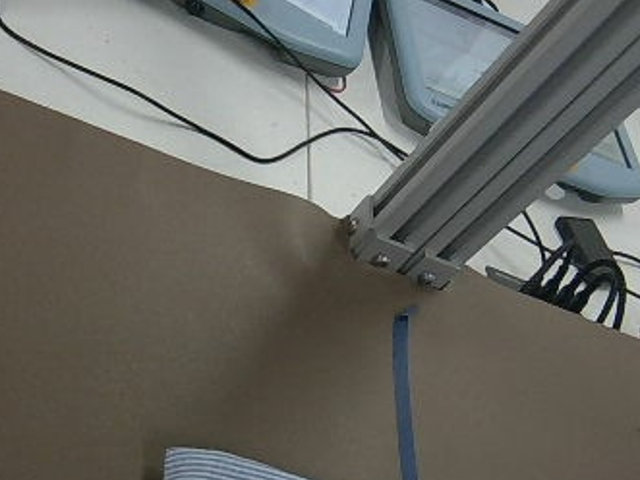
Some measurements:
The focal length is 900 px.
Find the depth of the spot at <602, 409>. (in cm)
56 cm
Between the spot at <405, 88> and the spot at <188, 335>, what's closest to the camera?
the spot at <188, 335>
How much extra distance from the camera does the spot at <258, 120> have compared with the spot at <109, 242> in cm?
29 cm
How far away from the viewer does the spot at <240, 312> sit in cm?
45 cm
Looking at this photo, what's the depth of the spot at <381, 405> in cm?
46 cm
How far apart, point to point, are the spot at <258, 120> and the spot at <381, 405> in cm?
33 cm
distance the spot at <109, 242> and the spot at <602, 409>
(in cm)
32 cm
